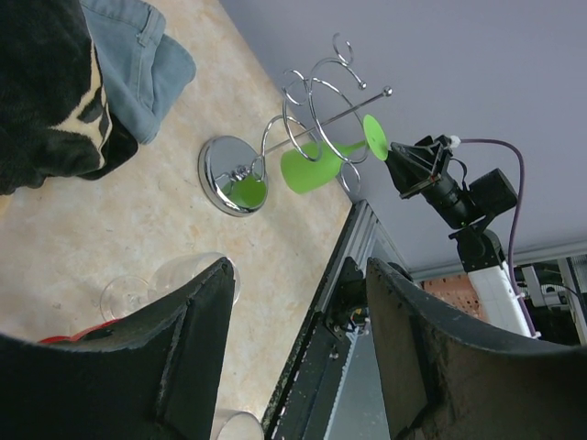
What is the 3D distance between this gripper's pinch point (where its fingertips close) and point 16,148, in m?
0.254

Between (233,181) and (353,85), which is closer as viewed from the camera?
(233,181)

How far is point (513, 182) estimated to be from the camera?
32.29 inches

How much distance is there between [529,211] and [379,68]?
0.494 m

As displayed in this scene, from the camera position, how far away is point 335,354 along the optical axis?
71.9 cm

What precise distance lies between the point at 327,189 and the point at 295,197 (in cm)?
13.6

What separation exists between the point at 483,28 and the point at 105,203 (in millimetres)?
709

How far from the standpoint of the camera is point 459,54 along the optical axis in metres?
0.699

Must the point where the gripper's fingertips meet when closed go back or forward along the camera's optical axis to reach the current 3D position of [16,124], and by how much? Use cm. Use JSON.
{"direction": "forward", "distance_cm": 11.7}

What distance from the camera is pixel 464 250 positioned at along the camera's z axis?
1.956 ft

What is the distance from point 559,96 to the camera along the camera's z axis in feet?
2.233

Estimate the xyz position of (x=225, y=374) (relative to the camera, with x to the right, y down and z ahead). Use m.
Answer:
(-0.107, 0.227, 0.525)

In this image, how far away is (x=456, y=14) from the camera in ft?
2.165

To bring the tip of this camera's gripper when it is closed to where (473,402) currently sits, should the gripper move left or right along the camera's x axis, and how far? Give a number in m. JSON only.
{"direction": "right", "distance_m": 0.028}

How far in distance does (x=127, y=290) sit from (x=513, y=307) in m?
0.580

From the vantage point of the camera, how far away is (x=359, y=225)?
0.941 meters

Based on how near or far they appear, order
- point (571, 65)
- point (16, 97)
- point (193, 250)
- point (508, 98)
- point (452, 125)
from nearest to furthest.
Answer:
point (16, 97)
point (193, 250)
point (571, 65)
point (508, 98)
point (452, 125)

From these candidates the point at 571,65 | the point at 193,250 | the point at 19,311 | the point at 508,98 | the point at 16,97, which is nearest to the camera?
the point at 16,97

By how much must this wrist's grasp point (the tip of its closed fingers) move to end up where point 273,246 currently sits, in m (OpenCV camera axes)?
(-0.047, 0.029, 0.528)

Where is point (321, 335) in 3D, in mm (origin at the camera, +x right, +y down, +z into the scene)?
(46, 226, 706)

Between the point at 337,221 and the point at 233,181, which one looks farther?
the point at 337,221

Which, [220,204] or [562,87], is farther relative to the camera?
[562,87]

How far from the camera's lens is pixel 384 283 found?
115 mm

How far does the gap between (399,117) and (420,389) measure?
0.818 metres

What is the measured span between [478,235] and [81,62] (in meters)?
0.577

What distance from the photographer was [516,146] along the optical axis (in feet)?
2.514

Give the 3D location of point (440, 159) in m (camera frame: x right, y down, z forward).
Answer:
(0.234, -0.101, 0.587)
